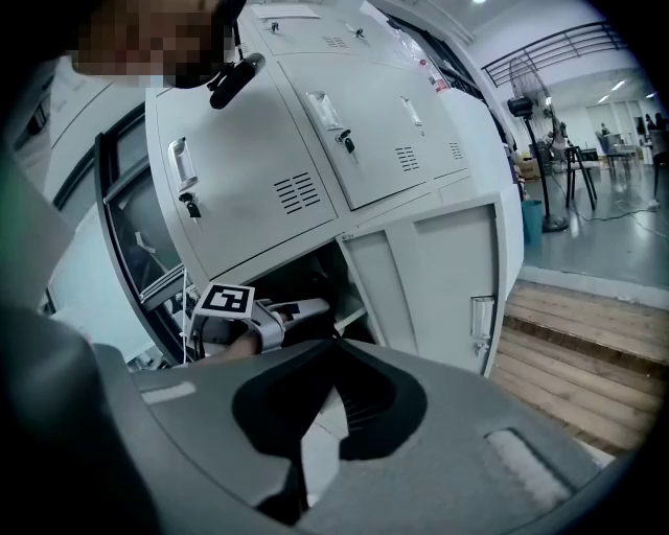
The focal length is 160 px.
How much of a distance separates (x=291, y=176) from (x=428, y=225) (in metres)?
0.23

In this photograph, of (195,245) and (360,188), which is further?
(360,188)

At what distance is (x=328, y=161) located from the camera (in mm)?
270

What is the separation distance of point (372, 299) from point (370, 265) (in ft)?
0.27

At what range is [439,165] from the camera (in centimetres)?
37.0

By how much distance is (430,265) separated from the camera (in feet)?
0.72

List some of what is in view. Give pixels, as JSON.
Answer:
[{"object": "wooden step", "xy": [585, 335]}]

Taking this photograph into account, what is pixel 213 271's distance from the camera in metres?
0.23

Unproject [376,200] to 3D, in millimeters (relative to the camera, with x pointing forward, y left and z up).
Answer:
(308, -86, 132)

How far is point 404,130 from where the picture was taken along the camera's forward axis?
12.43 inches

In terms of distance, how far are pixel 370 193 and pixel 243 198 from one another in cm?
23.6

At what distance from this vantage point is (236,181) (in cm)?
22.3

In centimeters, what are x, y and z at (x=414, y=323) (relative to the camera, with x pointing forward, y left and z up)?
(28.4, -15.7, -11.7)

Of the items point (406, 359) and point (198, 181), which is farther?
point (198, 181)

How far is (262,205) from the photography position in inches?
9.59

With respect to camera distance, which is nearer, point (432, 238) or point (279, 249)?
point (432, 238)

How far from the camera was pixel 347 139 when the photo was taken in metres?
0.23

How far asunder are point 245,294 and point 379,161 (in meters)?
0.35
